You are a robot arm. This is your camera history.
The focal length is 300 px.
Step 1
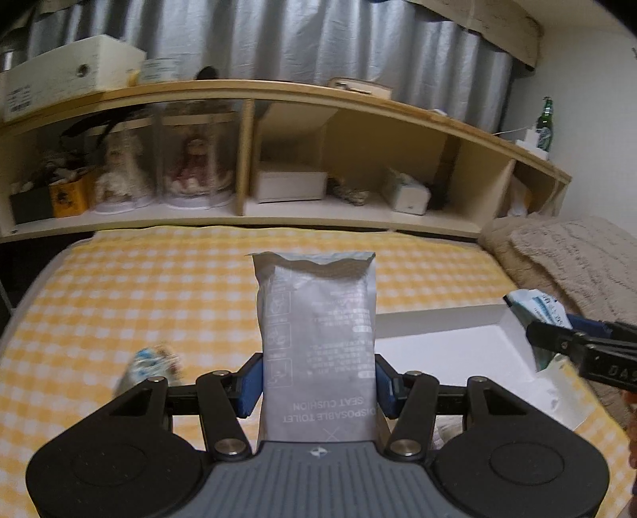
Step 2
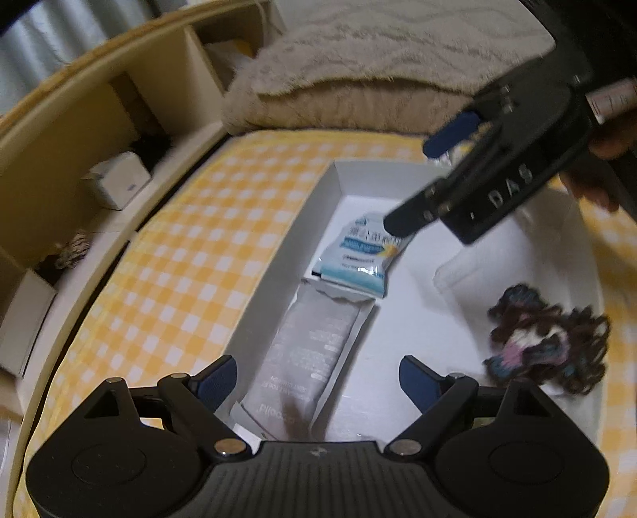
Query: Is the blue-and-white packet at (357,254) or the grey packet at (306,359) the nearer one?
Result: The grey packet
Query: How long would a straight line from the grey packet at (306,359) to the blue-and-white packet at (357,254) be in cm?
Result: 10.9 centimeters
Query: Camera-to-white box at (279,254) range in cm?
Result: 25.5 centimeters
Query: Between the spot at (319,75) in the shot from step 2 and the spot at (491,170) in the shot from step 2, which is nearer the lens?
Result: The spot at (491,170) in the shot from step 2
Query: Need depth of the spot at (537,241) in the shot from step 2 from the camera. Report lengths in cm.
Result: 23.1 centimeters
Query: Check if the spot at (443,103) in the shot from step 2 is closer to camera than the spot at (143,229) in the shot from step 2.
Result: Yes
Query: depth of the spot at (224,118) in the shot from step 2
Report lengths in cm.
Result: 50.5 centimeters
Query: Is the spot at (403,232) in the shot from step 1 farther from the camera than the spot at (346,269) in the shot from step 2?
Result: Yes
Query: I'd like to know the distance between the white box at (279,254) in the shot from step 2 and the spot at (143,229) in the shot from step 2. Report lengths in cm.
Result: 29.9 centimeters
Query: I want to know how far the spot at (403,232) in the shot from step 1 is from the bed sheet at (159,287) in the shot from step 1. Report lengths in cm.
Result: 57.3 centimeters
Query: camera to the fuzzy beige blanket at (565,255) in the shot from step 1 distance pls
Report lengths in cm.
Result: 49.8 centimeters
